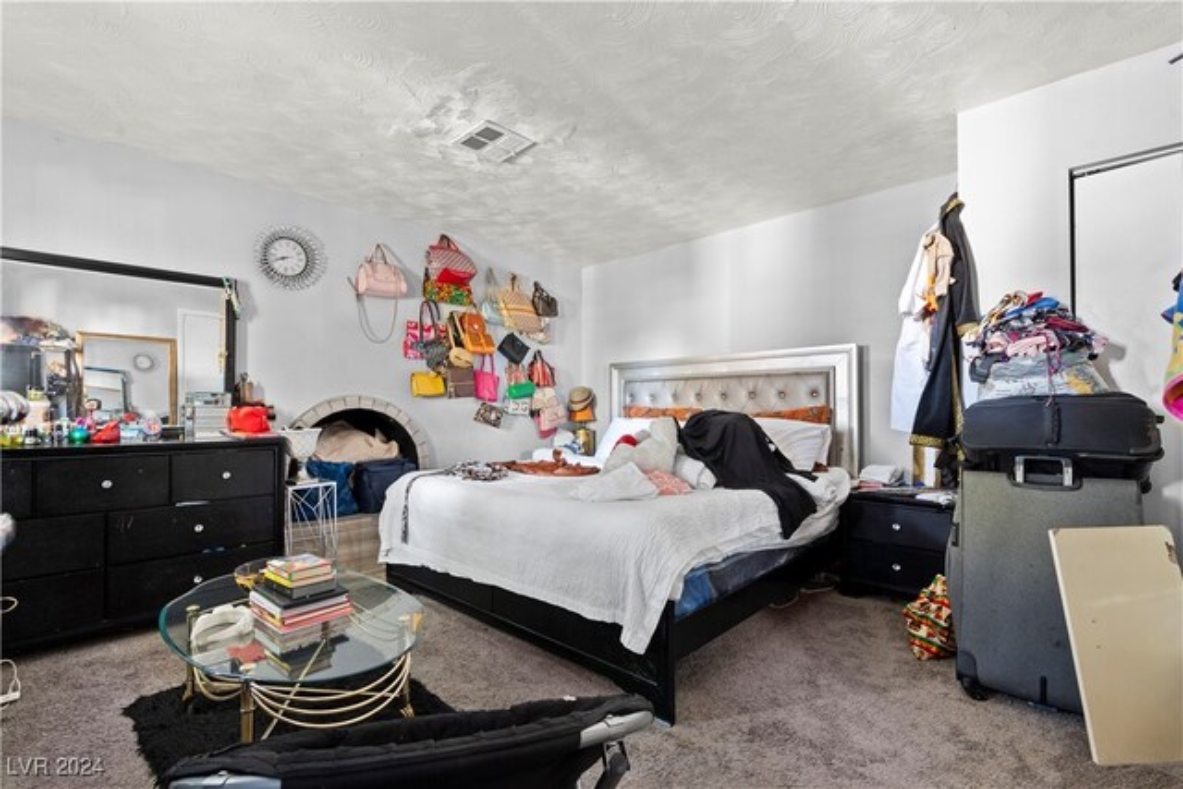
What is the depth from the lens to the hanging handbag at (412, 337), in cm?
428.9
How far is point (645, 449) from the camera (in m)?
2.920
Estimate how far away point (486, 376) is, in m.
4.730
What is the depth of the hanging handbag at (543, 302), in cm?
509.4
